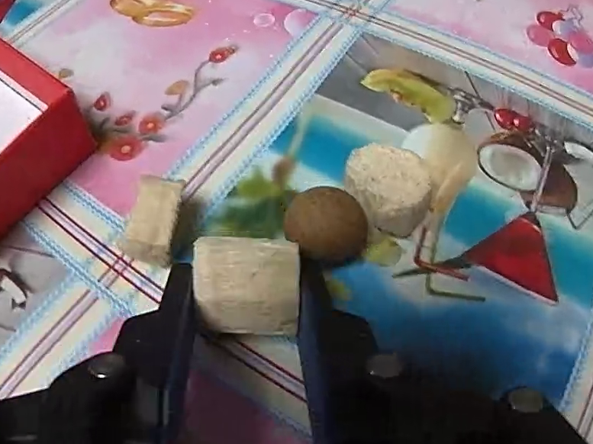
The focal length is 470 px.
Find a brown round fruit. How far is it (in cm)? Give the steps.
Position in the image: (324, 221)
Endpoints: (296, 194), (358, 254)
Size in pixels = √((358 − 296)² + (254 − 194)²) = 86 px
Real size ≈ 2.4 cm
Depth = focal length × real size / size in pixels = 470 × 2.4 / 86 = 13.1 cm
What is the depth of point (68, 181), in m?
0.160
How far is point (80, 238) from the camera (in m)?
0.145
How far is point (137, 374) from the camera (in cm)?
7.8
